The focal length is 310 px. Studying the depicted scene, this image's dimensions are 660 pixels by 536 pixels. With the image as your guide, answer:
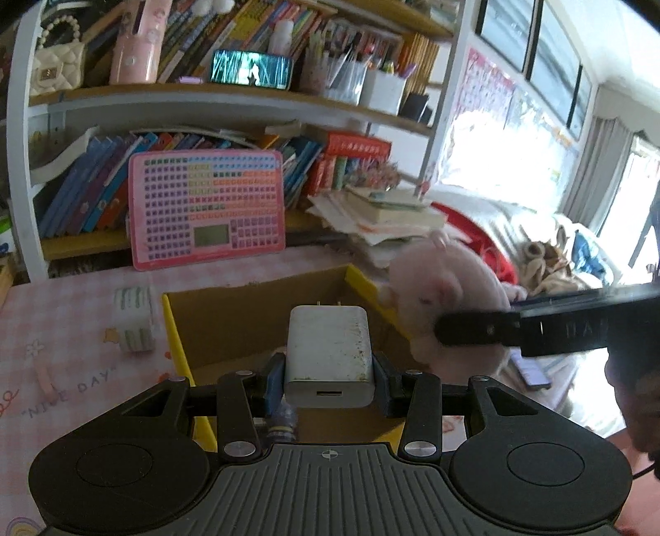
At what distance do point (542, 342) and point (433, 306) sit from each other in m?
0.066

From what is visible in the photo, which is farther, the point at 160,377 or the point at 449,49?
the point at 449,49

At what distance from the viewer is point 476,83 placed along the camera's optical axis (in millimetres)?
1077

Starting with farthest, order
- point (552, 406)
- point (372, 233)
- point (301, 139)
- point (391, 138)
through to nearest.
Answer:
point (391, 138) > point (301, 139) > point (372, 233) > point (552, 406)

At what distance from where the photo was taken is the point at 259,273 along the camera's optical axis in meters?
0.565

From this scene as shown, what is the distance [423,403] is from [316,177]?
2.313ft

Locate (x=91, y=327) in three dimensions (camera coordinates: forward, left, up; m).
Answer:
(0.346, 0.350, -0.063)

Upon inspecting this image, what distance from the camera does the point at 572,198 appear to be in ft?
8.459

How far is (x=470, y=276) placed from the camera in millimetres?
155

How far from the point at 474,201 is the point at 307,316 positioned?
1483mm

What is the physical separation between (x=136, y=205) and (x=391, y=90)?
1.929ft

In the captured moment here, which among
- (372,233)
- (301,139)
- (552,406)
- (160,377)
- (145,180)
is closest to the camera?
(160,377)

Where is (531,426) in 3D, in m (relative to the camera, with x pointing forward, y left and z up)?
(0.059, -0.050, -0.036)

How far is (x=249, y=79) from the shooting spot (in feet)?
1.517

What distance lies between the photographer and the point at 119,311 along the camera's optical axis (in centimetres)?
29.6

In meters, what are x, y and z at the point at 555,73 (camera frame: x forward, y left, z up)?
(1.276, -1.507, 1.423)

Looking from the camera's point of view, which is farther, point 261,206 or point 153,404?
point 261,206

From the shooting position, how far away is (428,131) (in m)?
0.723

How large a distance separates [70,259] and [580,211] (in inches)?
159.45

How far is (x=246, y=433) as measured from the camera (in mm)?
65

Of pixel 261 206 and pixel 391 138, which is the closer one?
pixel 261 206

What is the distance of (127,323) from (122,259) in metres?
0.313

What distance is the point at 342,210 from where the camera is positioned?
2.205 feet
